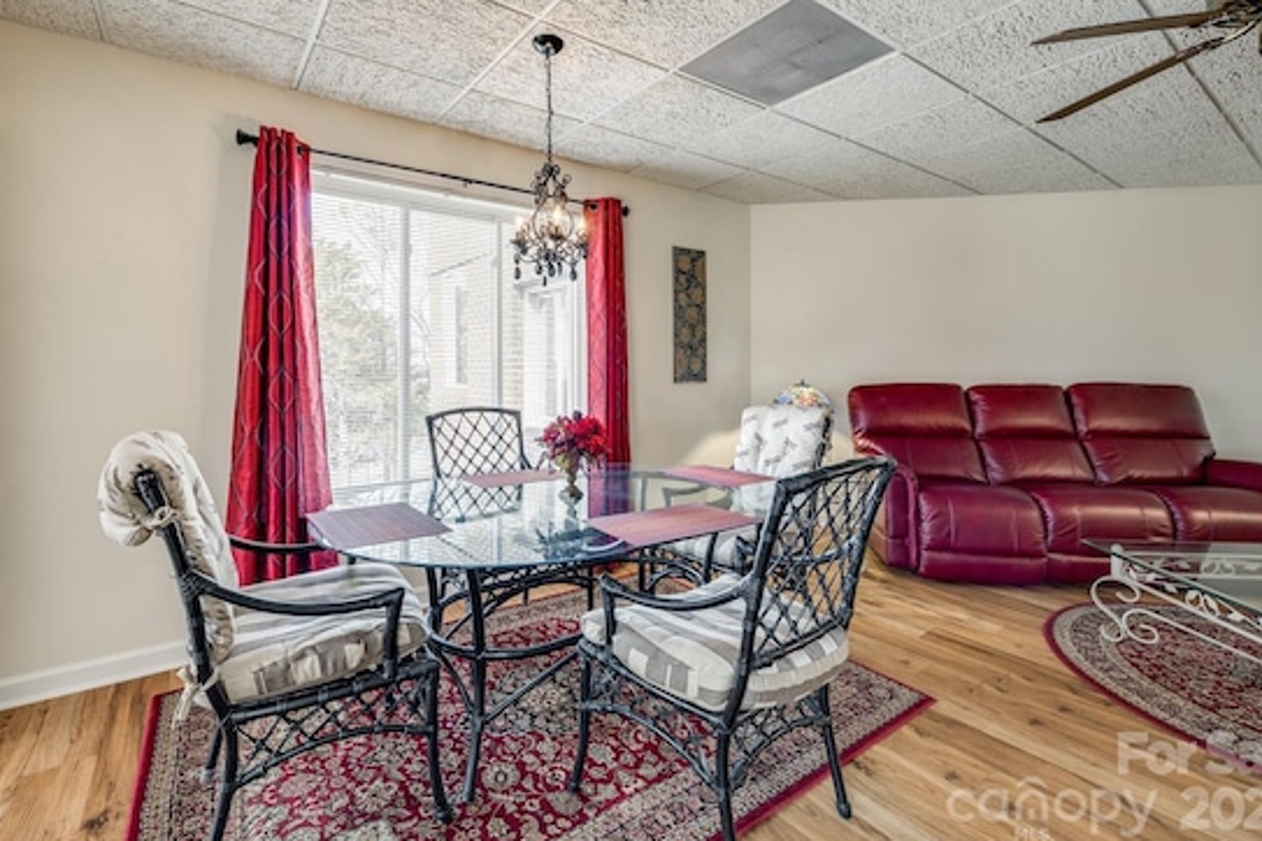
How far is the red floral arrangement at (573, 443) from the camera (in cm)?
224.8
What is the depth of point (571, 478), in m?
2.29
